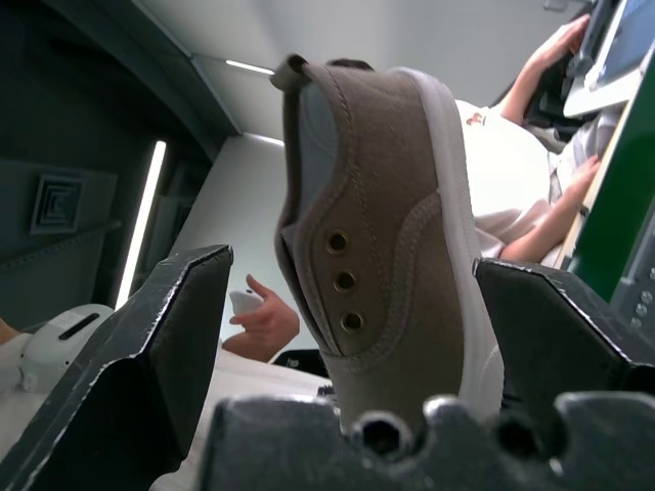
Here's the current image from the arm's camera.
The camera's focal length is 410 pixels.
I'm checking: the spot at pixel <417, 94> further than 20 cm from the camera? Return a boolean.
False
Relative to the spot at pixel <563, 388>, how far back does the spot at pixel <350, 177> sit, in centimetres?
Around 7 cm
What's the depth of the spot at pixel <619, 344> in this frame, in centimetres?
Around 6 cm
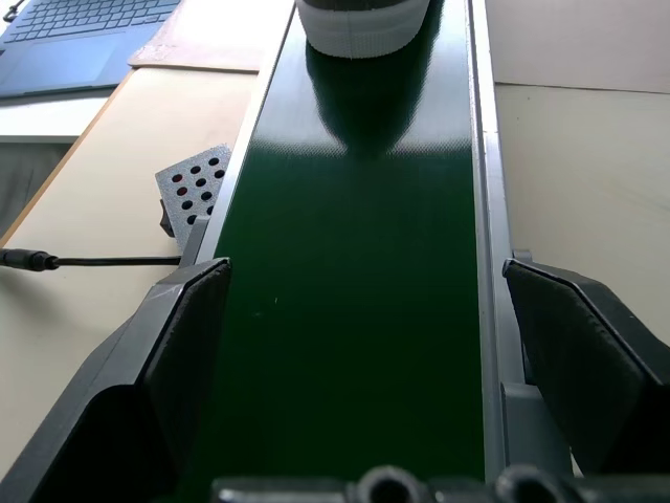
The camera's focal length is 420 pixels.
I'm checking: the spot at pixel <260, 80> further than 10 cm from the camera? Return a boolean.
True
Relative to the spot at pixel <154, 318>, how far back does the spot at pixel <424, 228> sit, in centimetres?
Around 6 cm
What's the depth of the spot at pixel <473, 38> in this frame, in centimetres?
Around 17 cm
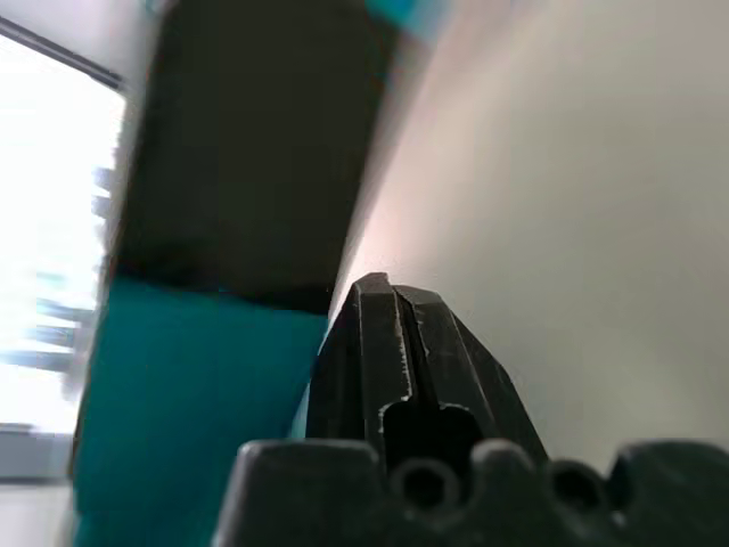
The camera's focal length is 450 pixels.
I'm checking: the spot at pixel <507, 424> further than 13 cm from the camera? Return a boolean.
False
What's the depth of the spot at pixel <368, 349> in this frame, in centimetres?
Around 6 cm
